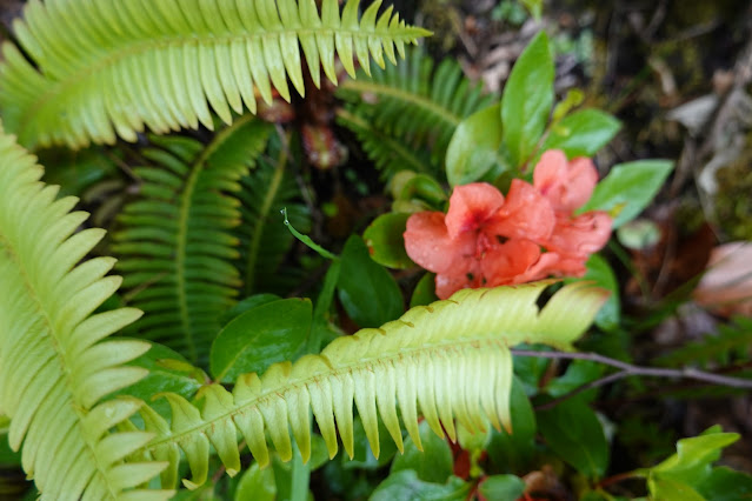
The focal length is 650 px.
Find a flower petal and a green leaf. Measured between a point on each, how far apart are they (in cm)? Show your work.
Flower petal: at (438, 245), depth ≈ 24.5 cm
Green leaf: at (527, 100), depth ≈ 26.9 cm
Gap in the image plane ≈ 7.2 cm
Depth gap = 26.9 - 24.5 = 2.4 cm
Straight-line distance = sqrt(gap in the image plane^2 + depth gap^2) = sqrt(7.2^2 + 2.4^2) = 7.6 cm
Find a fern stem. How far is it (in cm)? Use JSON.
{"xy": [185, 232], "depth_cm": 30.3}
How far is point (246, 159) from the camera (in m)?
0.31
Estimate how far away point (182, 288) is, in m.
0.30
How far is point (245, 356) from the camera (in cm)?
22.7
